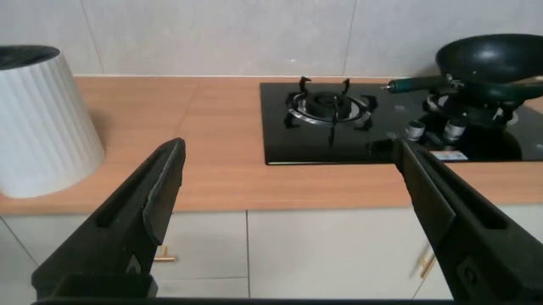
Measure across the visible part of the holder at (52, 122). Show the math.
Actual span ~ 23.1 cm
Edges: (52, 47), (52, 192)
Span in the image = 192 - 47 = 145 px
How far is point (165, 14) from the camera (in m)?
0.832
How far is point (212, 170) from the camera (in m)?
0.505
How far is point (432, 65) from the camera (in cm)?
100.5
